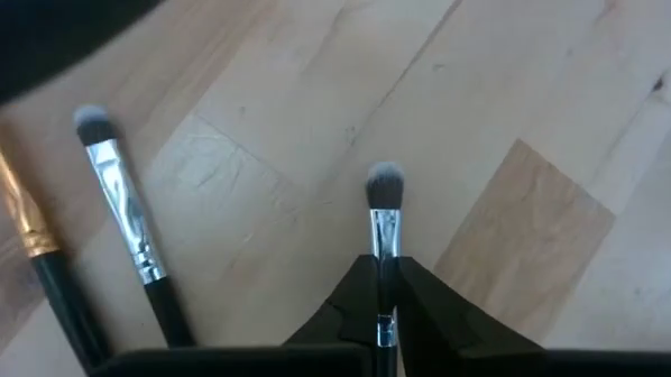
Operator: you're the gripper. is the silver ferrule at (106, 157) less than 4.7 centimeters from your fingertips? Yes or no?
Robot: no
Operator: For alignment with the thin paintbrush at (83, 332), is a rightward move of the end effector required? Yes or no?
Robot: no
